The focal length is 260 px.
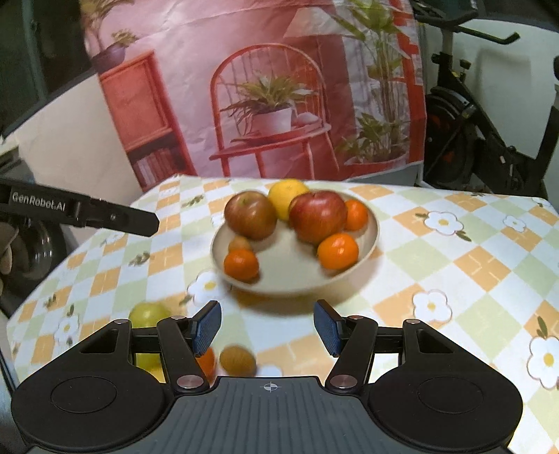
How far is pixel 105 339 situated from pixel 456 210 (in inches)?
15.66

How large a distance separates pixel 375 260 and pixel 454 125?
1.06 metres

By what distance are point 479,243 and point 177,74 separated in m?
0.88

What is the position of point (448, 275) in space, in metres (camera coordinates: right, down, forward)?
(0.182, 0.032, 0.217)

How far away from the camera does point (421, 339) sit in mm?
78

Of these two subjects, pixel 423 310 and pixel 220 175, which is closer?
pixel 423 310

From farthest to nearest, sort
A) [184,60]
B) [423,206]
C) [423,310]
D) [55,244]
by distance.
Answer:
[55,244] → [184,60] → [423,206] → [423,310]

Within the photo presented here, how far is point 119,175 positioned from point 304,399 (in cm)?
130.3

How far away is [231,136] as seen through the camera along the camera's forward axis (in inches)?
33.10

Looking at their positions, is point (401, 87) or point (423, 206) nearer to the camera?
point (423, 206)

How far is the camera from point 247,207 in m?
0.30

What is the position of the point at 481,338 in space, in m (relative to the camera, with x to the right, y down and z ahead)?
(0.180, 0.079, 0.153)

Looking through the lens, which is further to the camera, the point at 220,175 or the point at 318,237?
the point at 220,175

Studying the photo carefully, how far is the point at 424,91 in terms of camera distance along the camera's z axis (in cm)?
90.8

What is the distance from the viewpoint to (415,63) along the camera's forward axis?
779 mm

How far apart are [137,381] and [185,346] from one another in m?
0.02

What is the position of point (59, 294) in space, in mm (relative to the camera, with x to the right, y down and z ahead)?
(-367, 90, 343)

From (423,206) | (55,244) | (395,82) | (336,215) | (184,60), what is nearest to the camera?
(336,215)

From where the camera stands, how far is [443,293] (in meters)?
0.20

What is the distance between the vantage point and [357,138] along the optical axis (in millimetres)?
947

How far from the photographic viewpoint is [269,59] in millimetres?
711

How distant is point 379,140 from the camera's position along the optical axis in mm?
968

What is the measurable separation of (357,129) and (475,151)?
1.865ft
